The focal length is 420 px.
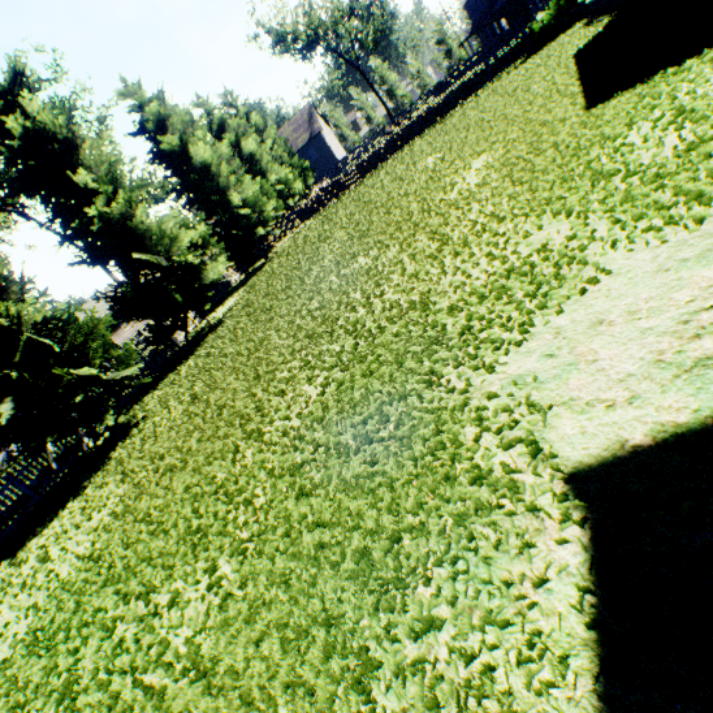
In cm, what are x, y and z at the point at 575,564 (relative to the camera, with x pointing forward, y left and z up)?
(244, -125, -118)

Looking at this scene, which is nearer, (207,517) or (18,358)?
(207,517)

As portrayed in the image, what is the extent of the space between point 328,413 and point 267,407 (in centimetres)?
181

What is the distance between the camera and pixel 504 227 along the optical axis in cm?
672

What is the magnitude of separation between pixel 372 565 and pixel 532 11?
53.2 m

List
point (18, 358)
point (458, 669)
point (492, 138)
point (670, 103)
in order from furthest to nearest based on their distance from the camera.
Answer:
point (492, 138) → point (18, 358) → point (670, 103) → point (458, 669)

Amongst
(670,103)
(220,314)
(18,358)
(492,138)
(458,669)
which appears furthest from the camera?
(220,314)

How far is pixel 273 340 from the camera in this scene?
10.4 m

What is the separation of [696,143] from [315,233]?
18.1 m

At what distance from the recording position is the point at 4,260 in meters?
11.0

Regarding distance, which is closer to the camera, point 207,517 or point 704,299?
point 704,299

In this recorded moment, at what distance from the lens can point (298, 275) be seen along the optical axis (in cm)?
1518

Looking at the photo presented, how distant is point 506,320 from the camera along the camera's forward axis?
15.2 ft

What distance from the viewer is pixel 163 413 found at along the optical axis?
11.7 meters

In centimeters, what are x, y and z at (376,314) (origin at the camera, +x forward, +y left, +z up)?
(715, -34, 74)

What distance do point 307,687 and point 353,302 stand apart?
6.62 metres

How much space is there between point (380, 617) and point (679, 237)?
4274 millimetres

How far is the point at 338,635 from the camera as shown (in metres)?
2.98

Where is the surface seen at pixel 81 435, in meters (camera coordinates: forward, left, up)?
(14.06, 9.38, -2.66)

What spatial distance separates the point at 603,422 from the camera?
3012mm

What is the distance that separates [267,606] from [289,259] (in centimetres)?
1813

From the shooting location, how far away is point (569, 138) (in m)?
7.90

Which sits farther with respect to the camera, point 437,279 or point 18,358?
point 18,358
